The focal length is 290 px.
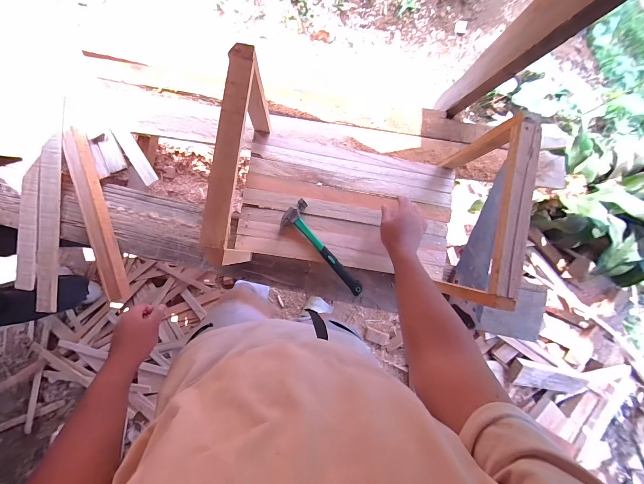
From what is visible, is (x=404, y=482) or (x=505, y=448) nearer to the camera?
(x=404, y=482)

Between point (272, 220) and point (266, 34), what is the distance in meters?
1.859

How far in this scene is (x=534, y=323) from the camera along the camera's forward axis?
801 millimetres

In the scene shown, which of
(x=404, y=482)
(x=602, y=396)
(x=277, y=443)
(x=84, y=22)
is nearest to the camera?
(x=404, y=482)

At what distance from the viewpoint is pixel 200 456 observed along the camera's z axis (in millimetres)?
250

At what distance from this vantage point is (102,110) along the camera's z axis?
674mm

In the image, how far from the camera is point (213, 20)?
184.2 centimetres

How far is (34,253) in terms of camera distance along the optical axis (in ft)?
2.216

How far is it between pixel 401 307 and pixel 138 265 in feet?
4.047

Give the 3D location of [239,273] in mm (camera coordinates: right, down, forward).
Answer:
(-204, 78, 726)

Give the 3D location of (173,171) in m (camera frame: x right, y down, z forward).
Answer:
(-0.543, -0.257, 1.067)

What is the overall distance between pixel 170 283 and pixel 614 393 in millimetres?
2357

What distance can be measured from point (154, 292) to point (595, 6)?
1.549 meters

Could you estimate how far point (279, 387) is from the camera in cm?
32.7

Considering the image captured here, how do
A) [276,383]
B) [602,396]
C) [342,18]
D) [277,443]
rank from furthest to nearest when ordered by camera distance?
1. [342,18]
2. [602,396]
3. [276,383]
4. [277,443]

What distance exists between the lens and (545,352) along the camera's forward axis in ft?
4.586

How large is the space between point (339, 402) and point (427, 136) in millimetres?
708

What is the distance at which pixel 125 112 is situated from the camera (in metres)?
0.689

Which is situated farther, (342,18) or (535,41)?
(342,18)

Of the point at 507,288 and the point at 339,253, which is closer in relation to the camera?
the point at 507,288

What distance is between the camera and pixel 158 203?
0.713 metres

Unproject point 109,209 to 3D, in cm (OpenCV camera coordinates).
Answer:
(-50.2, -7.7, 68.9)

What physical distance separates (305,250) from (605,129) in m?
1.583
